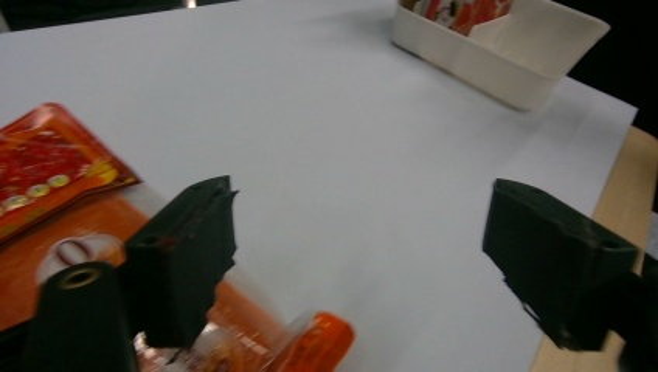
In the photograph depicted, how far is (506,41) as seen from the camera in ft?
1.56

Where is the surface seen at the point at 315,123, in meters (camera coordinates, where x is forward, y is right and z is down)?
(0.312, -0.012, -0.059)

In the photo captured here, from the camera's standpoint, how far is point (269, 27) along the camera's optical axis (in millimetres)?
434

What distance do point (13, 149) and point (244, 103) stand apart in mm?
167

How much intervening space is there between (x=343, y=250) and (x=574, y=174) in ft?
0.89

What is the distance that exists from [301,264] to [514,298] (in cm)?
14.4

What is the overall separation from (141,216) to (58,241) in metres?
0.04

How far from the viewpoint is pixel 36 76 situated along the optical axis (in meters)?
0.28

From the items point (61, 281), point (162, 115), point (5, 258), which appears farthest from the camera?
point (162, 115)

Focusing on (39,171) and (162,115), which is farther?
(162,115)

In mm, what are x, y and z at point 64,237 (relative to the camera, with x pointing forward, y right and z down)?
(172, -136, 26)

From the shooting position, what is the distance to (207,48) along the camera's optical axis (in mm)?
368

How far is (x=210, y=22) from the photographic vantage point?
411 millimetres

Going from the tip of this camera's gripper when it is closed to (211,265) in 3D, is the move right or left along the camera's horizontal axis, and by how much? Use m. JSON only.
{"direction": "left", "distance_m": 0.038}

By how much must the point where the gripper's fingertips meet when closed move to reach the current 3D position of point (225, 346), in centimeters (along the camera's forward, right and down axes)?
(3.9, -5.7, 6.5)

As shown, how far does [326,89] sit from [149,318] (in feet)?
1.05

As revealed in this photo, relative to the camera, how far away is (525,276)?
0.08 m

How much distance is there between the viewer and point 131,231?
181 millimetres

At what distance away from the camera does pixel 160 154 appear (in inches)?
9.83

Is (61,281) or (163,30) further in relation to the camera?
(163,30)

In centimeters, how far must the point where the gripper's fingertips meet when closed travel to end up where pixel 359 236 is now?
12.4

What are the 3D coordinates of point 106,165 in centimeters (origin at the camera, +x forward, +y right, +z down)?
(22.0, -14.6, -1.4)

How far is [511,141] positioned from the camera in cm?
35.5

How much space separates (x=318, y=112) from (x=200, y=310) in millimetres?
269

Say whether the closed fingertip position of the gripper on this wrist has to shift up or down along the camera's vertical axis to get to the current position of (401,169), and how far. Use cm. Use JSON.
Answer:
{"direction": "up", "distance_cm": 2.2}

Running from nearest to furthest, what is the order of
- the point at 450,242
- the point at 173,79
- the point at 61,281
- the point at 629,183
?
1. the point at 61,281
2. the point at 450,242
3. the point at 173,79
4. the point at 629,183

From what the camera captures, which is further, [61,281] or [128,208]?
[128,208]
